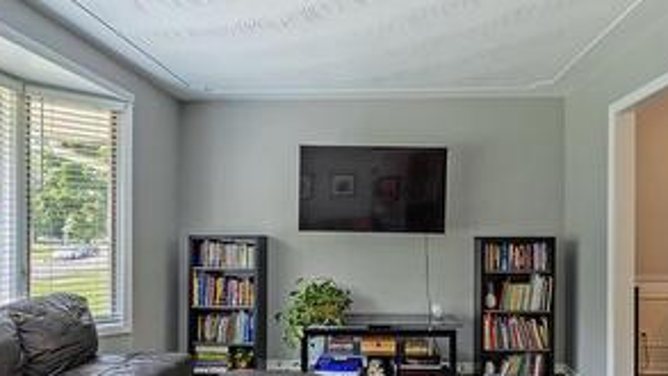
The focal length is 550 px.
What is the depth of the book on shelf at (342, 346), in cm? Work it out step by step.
Edges: (326, 345), (359, 345)
Physical size ≈ 26.9 cm
Size in the image = 359 - 326 = 33 px
Distance from the camera = focal length · physical size / size in the image = 550 · 26.9 / 33 = 448.3 cm
